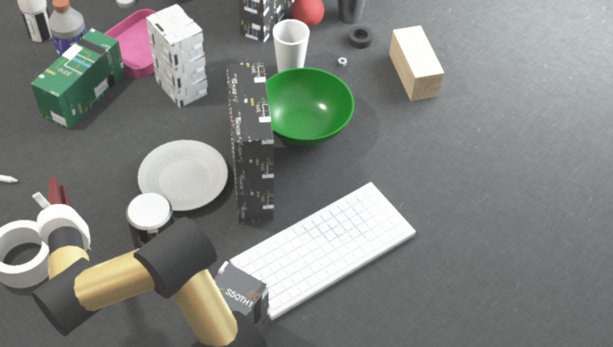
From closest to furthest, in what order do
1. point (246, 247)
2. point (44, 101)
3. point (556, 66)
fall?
point (246, 247), point (44, 101), point (556, 66)

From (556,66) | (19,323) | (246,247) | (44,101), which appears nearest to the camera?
(19,323)

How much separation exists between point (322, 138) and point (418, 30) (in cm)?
35.2

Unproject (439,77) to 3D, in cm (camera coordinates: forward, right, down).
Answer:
(158.8, 26.0, -18.8)

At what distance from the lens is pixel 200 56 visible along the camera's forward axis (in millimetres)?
1529

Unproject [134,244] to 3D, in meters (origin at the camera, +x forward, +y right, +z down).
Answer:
(1.355, -0.289, 0.119)

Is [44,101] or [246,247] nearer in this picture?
[246,247]

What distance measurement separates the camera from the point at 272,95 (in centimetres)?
157.3

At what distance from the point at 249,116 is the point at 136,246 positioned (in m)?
0.292

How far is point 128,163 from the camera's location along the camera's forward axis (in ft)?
4.933

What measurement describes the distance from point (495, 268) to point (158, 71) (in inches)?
29.23

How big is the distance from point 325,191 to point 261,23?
416 mm

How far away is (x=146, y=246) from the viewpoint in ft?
3.247

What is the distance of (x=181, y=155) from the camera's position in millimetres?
1509

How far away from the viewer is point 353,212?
4.699 ft

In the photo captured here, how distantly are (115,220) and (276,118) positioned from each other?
0.367m

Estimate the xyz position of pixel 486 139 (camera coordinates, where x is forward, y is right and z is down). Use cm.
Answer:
(156.8, 34.8, -6.5)

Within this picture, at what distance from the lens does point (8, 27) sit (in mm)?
1716

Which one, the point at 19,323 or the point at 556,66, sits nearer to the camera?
the point at 19,323

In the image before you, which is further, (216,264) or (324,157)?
(324,157)

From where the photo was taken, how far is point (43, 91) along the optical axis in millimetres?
1489

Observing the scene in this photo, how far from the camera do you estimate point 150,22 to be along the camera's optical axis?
58.74 inches

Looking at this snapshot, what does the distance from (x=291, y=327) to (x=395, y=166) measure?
15.23 inches
